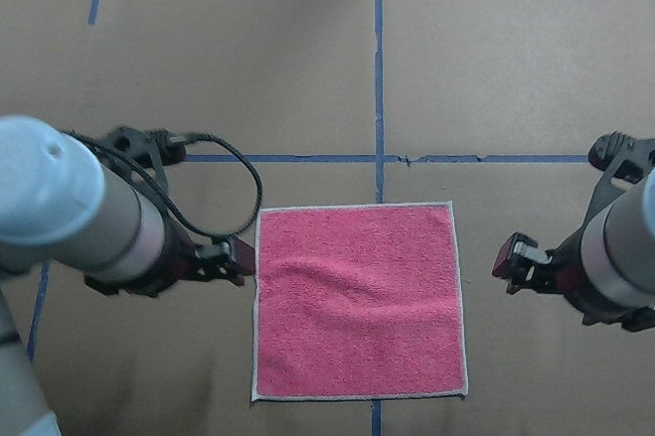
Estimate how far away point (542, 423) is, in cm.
78.5
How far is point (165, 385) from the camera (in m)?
0.793
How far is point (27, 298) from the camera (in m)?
0.826
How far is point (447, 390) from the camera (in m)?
0.791
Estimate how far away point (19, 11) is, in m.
0.976
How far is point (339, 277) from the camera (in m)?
0.832
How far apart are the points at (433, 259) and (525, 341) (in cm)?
14.6
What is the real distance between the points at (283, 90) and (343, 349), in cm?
36.3
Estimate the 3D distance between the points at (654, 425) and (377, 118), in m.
0.507
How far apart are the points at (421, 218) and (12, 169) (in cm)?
52.0
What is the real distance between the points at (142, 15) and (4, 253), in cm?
62.9
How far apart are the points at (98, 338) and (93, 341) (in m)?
0.006
